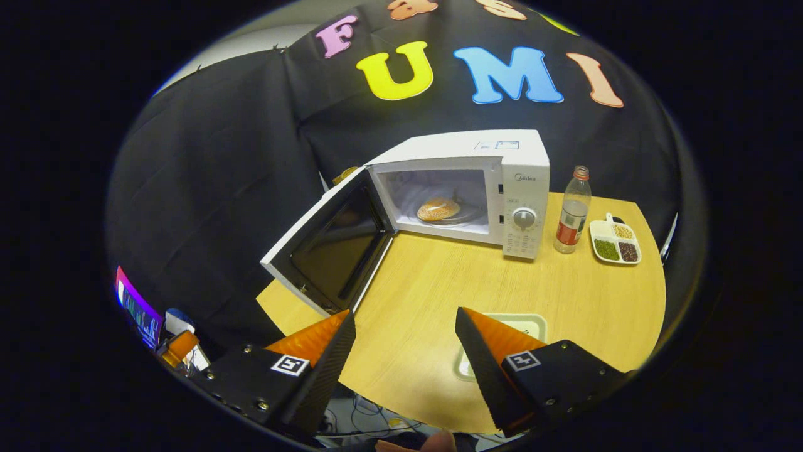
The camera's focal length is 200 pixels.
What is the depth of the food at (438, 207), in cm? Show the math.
Actual span ~ 11.0 cm
Edges: (417, 213), (457, 203)
Span in pixels = sqrt((457 - 417)**2 + (213 - 203)**2) = 41 px
Depth = focal length * actual span / span in pixels = 200 * 11.0 / 41 = 53.7 cm
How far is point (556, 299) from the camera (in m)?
0.28
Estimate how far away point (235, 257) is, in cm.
79.1
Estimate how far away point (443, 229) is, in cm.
50.5
